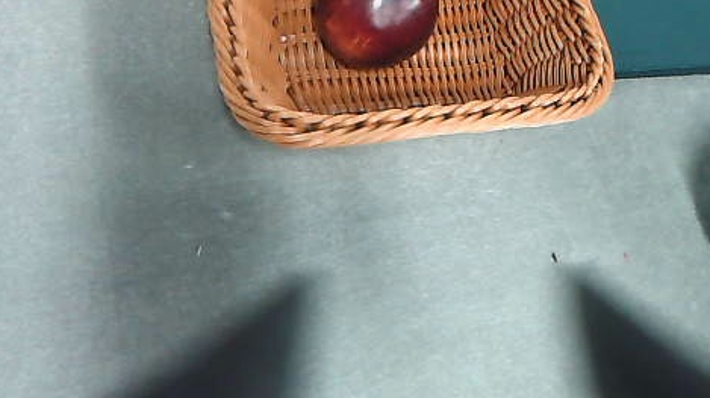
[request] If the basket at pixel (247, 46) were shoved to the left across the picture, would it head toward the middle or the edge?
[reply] the edge
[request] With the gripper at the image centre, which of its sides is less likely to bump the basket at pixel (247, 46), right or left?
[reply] right
